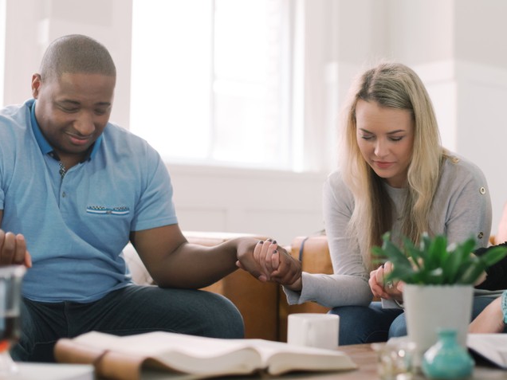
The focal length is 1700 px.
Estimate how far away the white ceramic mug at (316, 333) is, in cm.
309.7
